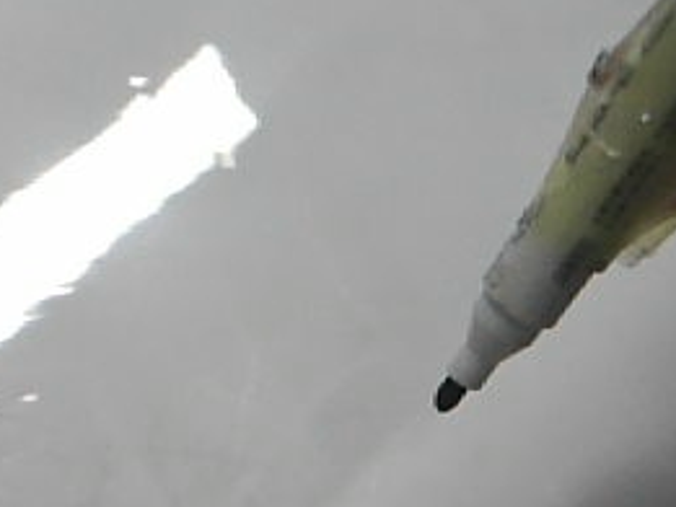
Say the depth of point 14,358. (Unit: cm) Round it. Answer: About 28 centimetres.
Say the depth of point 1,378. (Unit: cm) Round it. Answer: About 27 centimetres from the camera.
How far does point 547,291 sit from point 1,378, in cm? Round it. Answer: Looks like 13 centimetres.
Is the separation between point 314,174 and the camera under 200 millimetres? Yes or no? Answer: no
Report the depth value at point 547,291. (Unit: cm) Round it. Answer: It's 21 centimetres away.
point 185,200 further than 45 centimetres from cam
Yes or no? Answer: no
